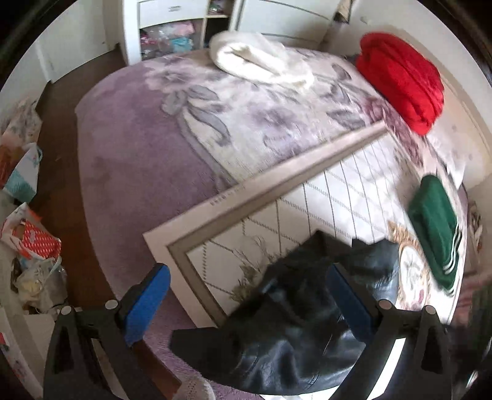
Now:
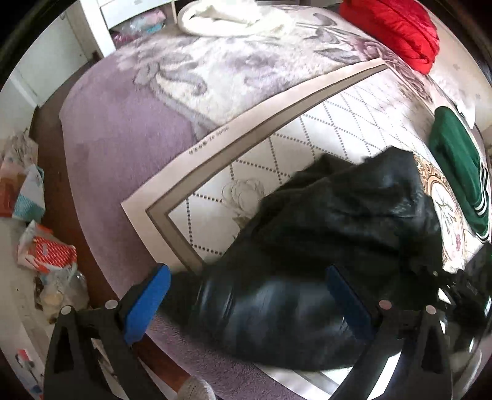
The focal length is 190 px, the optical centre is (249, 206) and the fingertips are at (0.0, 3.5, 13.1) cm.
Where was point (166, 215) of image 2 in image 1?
[185, 254]
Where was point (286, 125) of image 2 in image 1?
[291, 191]
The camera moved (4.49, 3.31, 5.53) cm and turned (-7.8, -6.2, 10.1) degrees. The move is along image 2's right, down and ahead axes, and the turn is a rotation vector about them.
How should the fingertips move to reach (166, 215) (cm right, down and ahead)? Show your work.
In image 1: (185, 254)
Lens distortion: small
Corrected for the turn = (185, 254) rotated by (7.8, 6.2, -10.1) degrees = (215, 234)
Parallax in x = 215 - 166 = 49 px
Pixels from centre = 215 - 249 = -34 px
Depth = (focal length * move right - pixels from centre * move ahead) / parallax = (190 * 4.49 - (-34) * 5.53) / 49 = (853.1 - (-188.02)) / 49 = 1041.12 / 49 = 21.2 cm
Right of the camera: about -10.0 cm
Down from the camera: about 1.1 cm
Offset = (right, down, depth) - fingertips = (-10.0, 1.1, 21.2) - (0.0, 3.5, 13.1) = (-10.0, -2.4, 8.1) cm
Between the fingers? no
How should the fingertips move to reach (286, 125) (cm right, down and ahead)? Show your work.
In image 1: (291, 191)
Lens distortion: too large to triangulate
Estimated depth: about 25.1 cm
Right of the camera: about 5.3 cm
Down from the camera: about -11.5 cm
Offset = (right, down, depth) - fingertips = (5.3, -11.5, 25.1) - (0.0, 3.5, 13.1) = (5.3, -15.0, 12.0) cm
Between the fingers? no
